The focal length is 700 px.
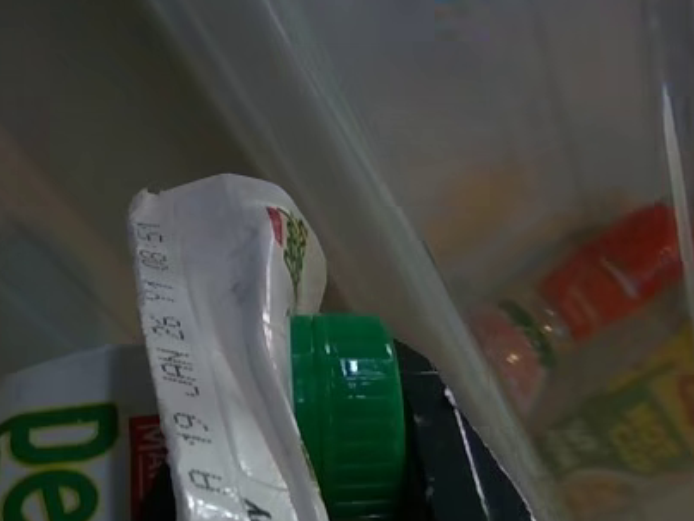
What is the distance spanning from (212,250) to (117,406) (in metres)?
0.025

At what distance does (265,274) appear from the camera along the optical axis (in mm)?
83

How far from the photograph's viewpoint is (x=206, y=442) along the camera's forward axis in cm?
6.8

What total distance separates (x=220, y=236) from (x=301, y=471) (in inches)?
1.25

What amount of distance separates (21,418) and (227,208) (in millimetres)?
39

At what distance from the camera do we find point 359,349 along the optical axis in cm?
8.2

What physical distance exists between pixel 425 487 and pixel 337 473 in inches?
0.40

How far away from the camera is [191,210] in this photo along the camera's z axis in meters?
0.091

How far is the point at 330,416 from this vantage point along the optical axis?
0.079 meters

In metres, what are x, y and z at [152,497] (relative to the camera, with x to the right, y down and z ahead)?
(-0.022, 0.027, 0.076)

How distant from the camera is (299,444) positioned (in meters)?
0.075

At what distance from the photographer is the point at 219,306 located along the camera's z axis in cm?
8.0

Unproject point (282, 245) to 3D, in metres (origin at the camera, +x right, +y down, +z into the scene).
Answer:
(-0.008, -0.002, 0.089)

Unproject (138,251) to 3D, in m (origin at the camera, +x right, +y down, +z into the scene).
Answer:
(-0.026, -0.001, 0.084)

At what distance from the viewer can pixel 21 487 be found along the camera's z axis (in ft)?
0.261

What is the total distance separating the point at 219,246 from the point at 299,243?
0.049 feet

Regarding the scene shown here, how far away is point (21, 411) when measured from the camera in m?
0.089
